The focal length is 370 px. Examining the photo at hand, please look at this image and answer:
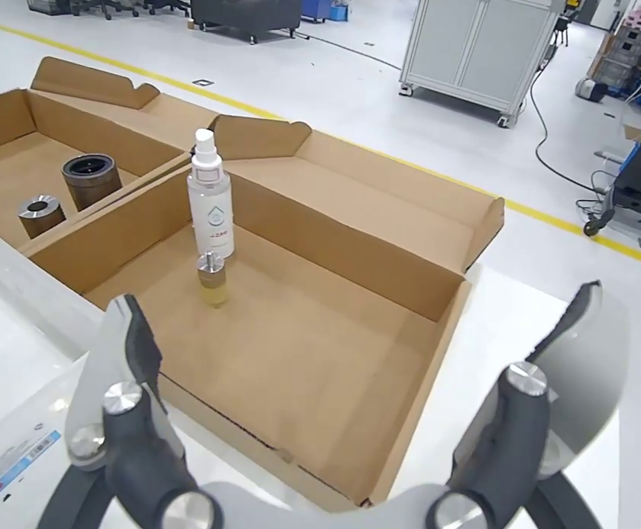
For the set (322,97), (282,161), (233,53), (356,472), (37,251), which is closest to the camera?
(356,472)

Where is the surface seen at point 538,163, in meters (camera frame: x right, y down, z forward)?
(1.362, -0.641, 2.224)

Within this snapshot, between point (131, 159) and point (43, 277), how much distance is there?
0.954ft

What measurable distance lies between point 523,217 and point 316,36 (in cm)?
349.9

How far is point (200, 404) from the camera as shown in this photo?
252 mm

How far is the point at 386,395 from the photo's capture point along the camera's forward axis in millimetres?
321

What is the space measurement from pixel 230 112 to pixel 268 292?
2098 mm

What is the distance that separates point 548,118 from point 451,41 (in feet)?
3.478

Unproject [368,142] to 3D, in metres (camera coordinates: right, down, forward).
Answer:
(0.260, -0.710, 2.125)

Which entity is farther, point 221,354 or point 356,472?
point 221,354

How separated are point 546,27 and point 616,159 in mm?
1021

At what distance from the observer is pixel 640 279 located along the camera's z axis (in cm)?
150.1

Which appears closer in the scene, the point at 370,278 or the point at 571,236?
the point at 370,278

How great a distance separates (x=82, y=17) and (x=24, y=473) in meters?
4.639

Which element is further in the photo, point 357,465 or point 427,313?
point 427,313

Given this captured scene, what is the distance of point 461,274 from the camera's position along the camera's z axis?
34.1 cm

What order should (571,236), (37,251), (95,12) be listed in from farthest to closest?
(95,12) > (571,236) > (37,251)

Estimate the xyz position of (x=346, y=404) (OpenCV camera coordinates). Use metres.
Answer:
(0.019, 0.121, 0.311)

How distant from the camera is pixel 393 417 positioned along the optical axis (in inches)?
12.10

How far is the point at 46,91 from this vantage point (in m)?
0.546

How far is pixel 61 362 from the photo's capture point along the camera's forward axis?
316 mm

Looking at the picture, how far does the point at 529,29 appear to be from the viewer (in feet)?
7.549

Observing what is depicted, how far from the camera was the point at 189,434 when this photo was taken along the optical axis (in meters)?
0.284
